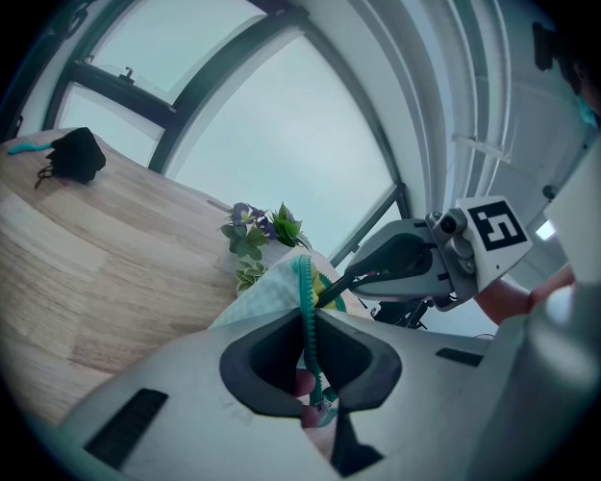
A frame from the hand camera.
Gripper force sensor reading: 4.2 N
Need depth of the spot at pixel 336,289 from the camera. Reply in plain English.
It's 139 mm away.

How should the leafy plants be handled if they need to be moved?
Gently, without crushing the leaves.

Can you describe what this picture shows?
A wide-angle view shows grippers holding a teal-edged item near a wooden table with leafy plants and a small black bag-like object, beside large windows.

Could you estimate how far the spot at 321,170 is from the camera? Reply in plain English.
It's roughly 982 mm from the lens.

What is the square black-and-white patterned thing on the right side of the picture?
It is a printed visual marker attached to a gripper device.

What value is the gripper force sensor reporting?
4.2 N

